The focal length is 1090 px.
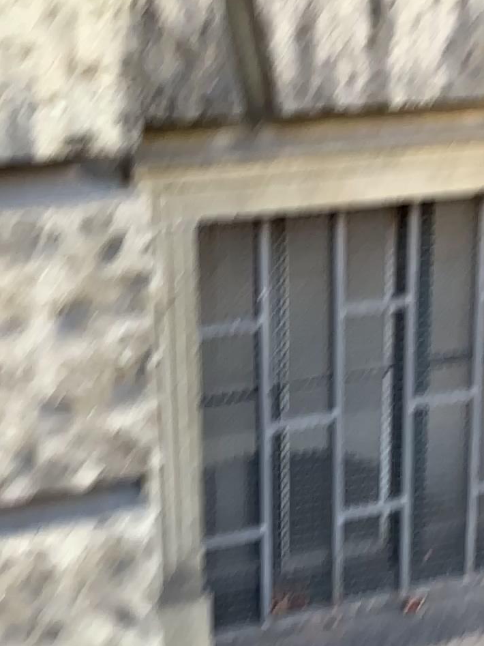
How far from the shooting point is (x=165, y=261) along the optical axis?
1952 millimetres

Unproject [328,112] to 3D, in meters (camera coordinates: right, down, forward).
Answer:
(0.16, -0.40, 2.03)

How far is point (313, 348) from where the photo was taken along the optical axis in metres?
2.34

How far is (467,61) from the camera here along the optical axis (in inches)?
81.6

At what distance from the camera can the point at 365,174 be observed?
2115 mm

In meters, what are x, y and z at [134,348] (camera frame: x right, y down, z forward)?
(-0.16, 0.04, 1.66)

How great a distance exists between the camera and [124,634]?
179 centimetres

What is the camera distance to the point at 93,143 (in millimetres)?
1548

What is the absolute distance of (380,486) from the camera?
2567mm

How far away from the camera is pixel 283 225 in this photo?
2.23m

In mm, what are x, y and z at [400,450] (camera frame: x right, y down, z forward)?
(364, 292, 2541)

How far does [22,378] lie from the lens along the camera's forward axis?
158cm

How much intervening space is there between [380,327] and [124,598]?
0.91 m
